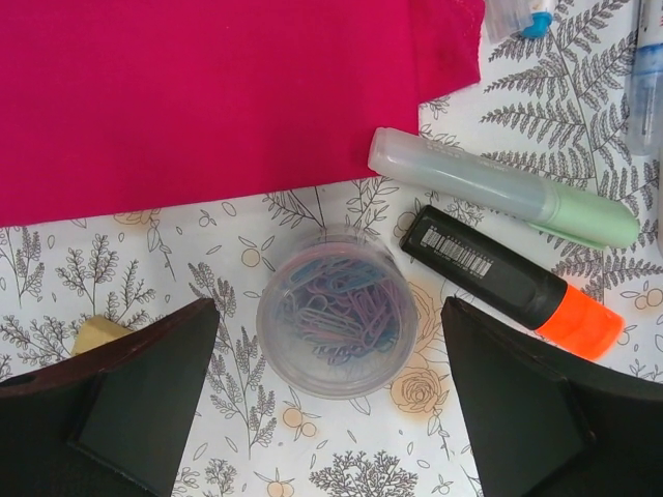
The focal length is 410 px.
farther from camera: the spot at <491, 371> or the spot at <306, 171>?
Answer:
the spot at <306, 171>
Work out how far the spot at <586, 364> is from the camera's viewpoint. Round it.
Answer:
8 cm
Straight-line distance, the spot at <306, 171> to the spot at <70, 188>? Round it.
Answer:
11 cm
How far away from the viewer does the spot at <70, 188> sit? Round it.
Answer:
18 cm
